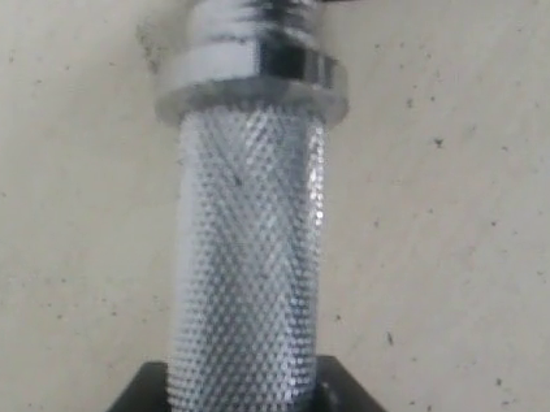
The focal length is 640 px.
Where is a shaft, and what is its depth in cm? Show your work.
Position in the image: (242, 367)
Edge pixels: (174, 311), (316, 311)
Apparent size = 316 - 174 = 142 px
Real size ~ 2.4 cm
Distance from the camera = focal length * real size / apparent size = 640 * 2.4 / 142 = 10.8 cm
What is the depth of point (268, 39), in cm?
10.2
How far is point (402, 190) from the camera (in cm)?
15.5
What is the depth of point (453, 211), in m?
0.15
